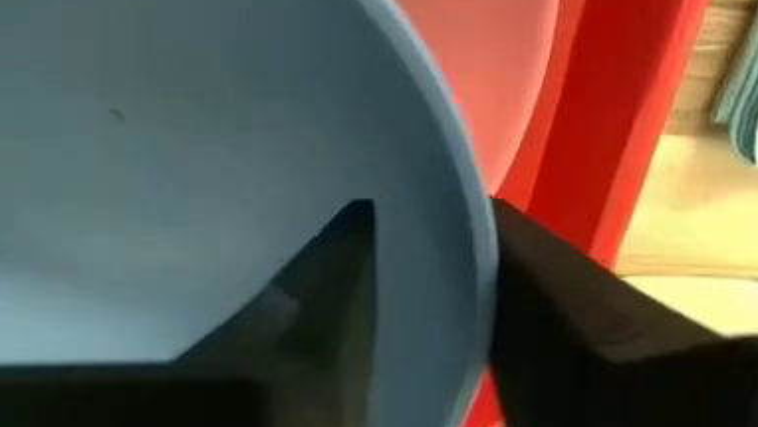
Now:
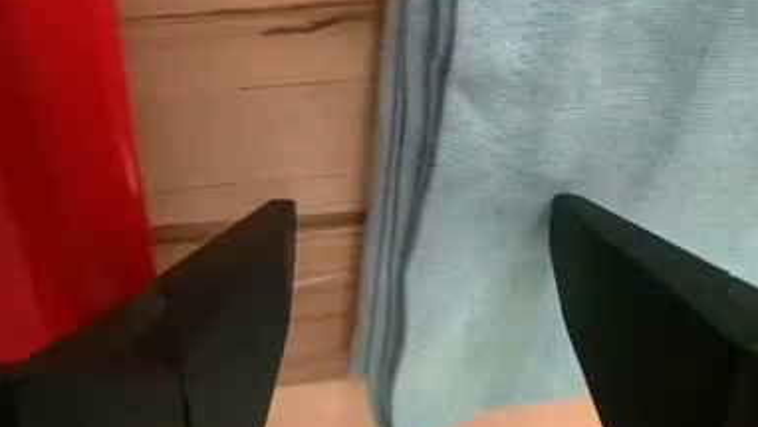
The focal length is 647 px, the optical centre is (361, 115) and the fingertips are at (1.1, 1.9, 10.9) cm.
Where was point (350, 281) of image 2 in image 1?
[728, 53]
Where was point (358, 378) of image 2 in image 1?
[719, 126]
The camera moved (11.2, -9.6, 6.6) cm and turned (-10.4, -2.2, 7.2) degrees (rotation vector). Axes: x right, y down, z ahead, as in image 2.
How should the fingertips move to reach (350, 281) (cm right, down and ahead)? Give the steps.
Match in image 1: (728, 53)
Lens distortion: small
Without the rotation = (728, 53) rotated by (10.4, 2.2, -7.2) degrees = (759, -123)
Disparity in x = 759 − 350 = 409 px
Pixels from centre = 759 − 361 = 398 px
Depth = (focal length × move right − pixels from centre × move ahead) ÷ disparity = (647 × 11.2 − 398 × 6.6) ÷ 409 = (7246.4 − 2626.8) ÷ 409 = 4619.6 ÷ 409 = 11.3 cm
Right of the camera = (x − centre x) × depth ÷ focal length = (350 − 361) × 11.3 ÷ 647 = -0.2 cm
Down from the camera = (y − centre y) × depth ÷ focal length = (281 − 115) × 11.3 ÷ 647 = 2.9 cm
From the fingertips = (right, down, depth) − fingertips = (-0.2, 2.9, 11.3) − (1.1, 1.9, 10.9) = (-1.3, 1.0, 0.4) cm
Is that point where the fingertips would close? maybe
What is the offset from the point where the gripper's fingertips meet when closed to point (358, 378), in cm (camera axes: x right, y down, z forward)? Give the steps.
Match in image 1: (719, 126)
Lens distortion: small
Without the rotation = (719, 126) rotated by (10.4, 2.2, -7.2) degrees = (751, -42)
Disparity in y = -42 − 378 = -420 px
Pixels from centre = -42 − 115 = -157 px
Depth = (focal length × move down − pixels from centre × move ahead) ÷ disparity = (647 × (-9.6) − (-157) × 6.6) ÷ (-420) = (-6211.2 − (-1036.2)) ÷ (-420) = -5175 ÷ (-420) = 12.3 cm
Right of the camera = (x − centre x) × depth ÷ focal length = (358 − 361) × 12.3 ÷ 647 = -0.1 cm
Down from the camera = (y − centre y) × depth ÷ focal length = (378 − 115) × 12.3 ÷ 647 = 5.0 cm
From the fingertips = (right, down, depth) − fingertips = (-0.1, 5.0, 12.3) − (1.1, 1.9, 10.9) = (-1.2, 3.1, 1.4) cm
Is that point where the fingertips would close? no
